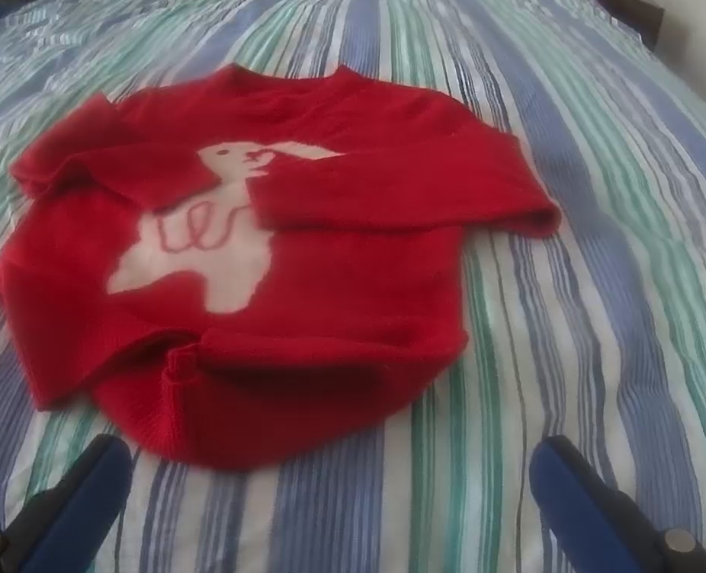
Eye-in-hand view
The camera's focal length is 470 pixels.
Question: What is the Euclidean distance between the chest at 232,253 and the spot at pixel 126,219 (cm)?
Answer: 10.5cm

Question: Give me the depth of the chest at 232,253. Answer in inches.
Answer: 12.1in

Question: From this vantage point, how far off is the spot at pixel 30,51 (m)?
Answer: 0.699m

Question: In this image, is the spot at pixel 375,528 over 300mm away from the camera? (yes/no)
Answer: no

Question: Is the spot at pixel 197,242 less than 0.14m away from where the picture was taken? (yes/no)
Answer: no

